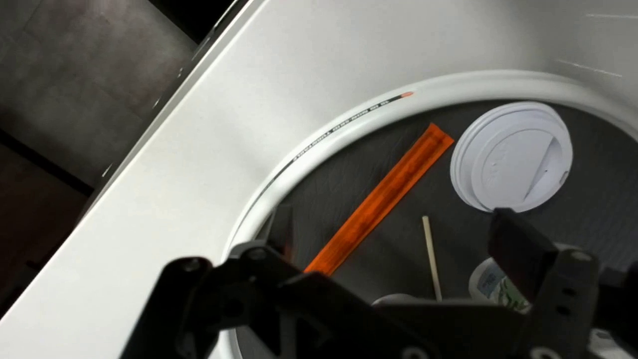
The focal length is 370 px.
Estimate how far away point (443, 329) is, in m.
0.086
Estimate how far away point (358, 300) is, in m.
0.088
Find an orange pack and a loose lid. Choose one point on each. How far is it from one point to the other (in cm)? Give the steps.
Orange pack: pixel (381, 202), depth ~ 29.1 cm
Loose lid: pixel (511, 154), depth ~ 27.0 cm
Gap across the image ~ 10.0 cm
Depth gap = 29.1 - 27.0 = 2.1 cm
Distance = sqrt(gap across the image**2 + depth gap**2) = sqrt(10.0**2 + 2.1**2) = 10.2 cm
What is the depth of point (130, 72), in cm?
116.5
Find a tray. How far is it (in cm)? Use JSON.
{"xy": [339, 194], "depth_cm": 28.8}
